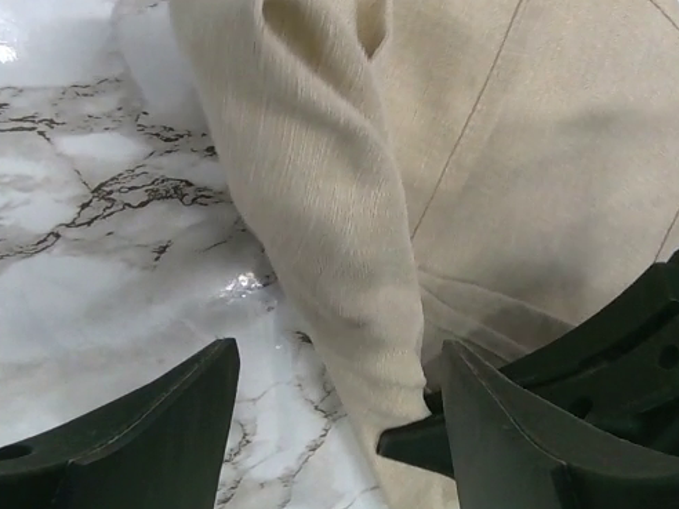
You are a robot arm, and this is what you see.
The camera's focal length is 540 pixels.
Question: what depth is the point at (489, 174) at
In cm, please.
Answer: about 22.6 centimeters

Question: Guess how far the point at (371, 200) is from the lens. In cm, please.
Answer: about 13.8 centimeters

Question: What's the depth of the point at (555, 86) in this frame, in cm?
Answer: about 22.8 centimeters

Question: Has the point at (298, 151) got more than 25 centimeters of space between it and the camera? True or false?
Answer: false

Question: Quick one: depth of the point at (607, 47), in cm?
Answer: about 23.6 centimeters

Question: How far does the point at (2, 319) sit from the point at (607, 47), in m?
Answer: about 0.255 meters

